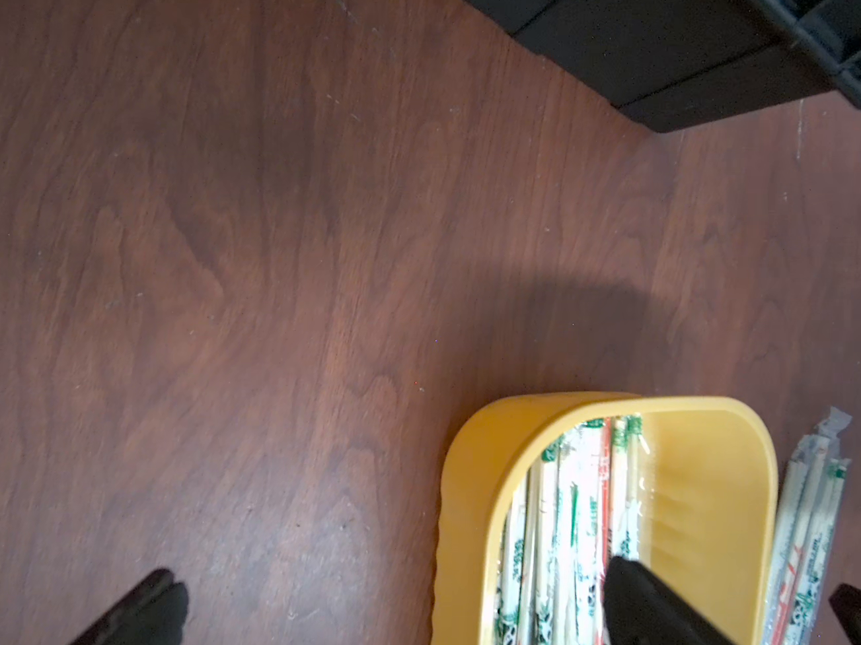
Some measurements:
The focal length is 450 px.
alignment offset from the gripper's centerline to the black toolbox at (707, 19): right by 11.1 centimetres, up by 10.7 centimetres
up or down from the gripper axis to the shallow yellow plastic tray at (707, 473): down
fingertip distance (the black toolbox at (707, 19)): 20.0 centimetres
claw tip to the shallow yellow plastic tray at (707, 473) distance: 22.0 centimetres
